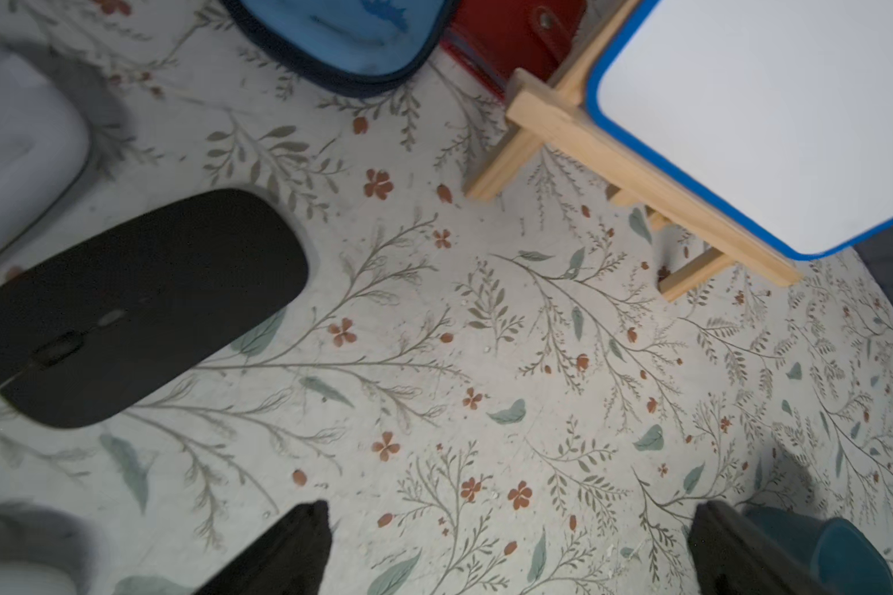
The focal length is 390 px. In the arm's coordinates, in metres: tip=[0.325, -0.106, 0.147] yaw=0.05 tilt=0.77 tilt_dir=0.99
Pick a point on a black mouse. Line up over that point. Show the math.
Black mouse: at (132, 310)
Spot straight below the gripper: (383, 431)
Offset right in the image ≈ -0.102 m
Offset up in the image ≈ 0.054 m
Image right, in the arm's axes = (cos(yaw), sin(yaw)) = (cos(0.05), sin(0.05)) = (0.999, 0.050)
Image up, in the arm's axes = (-sin(yaw), cos(yaw)) = (-0.050, 0.999)
Move = offset right * image right + offset up * image up = -0.102 * (0.999, 0.050) + 0.054 * (-0.050, 0.999) = (-0.105, 0.049) m
New position = tip + move = (0.325, -0.106) + (-0.105, 0.049) = (0.220, -0.057) m
Length of the move = sqrt((-0.105)^2 + 0.049^2) = 0.116 m
Lined up before moving (within 0.02 m)? 0.116 >= 0.02, so no
